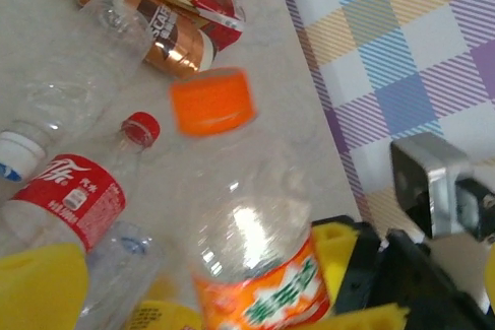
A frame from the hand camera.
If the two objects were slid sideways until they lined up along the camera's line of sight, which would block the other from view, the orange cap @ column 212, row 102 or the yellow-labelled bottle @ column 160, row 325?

the orange cap

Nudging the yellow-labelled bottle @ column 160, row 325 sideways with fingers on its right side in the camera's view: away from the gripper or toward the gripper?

away from the gripper

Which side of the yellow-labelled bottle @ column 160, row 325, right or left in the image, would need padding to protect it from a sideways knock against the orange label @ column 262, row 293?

right

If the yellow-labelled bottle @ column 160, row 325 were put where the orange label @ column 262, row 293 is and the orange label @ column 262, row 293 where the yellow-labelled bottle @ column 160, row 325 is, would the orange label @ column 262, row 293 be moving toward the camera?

no

